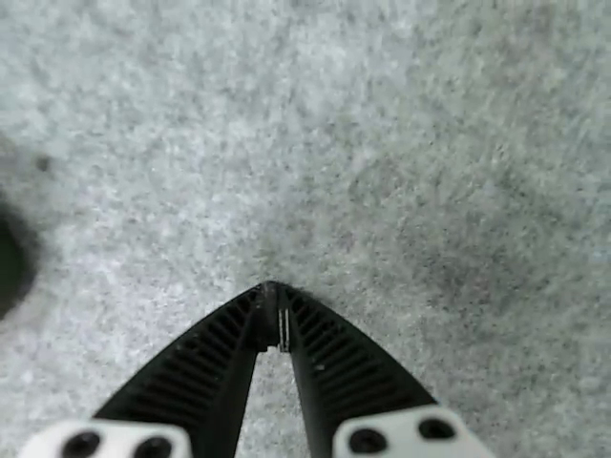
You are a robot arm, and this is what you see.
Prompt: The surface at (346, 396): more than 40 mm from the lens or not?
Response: yes

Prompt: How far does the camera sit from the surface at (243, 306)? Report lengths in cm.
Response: 11.5 cm

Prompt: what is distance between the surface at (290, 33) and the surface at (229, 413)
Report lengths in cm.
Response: 8.5 cm

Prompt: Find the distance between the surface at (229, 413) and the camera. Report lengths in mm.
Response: 91 mm

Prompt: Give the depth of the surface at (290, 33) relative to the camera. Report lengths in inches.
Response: 4.0 in

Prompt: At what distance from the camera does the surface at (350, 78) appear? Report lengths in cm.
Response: 10.4 cm

